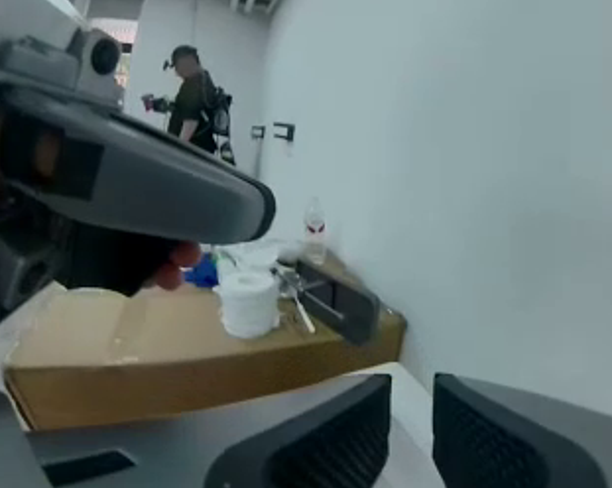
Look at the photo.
Input: How far is the point at column 270, row 144 from the point at column 516, row 335? Measure in metres. Answer in JSON.
Output: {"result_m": 2.275}
Input: Between the point at column 235, row 305 and the point at column 306, row 105, what's closest to the camera? Answer in JSON.
Output: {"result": "point at column 235, row 305"}
Input: Which one's nearer, the point at column 252, row 38 or the point at column 571, row 168? Answer in JSON.
Output: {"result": "point at column 571, row 168"}
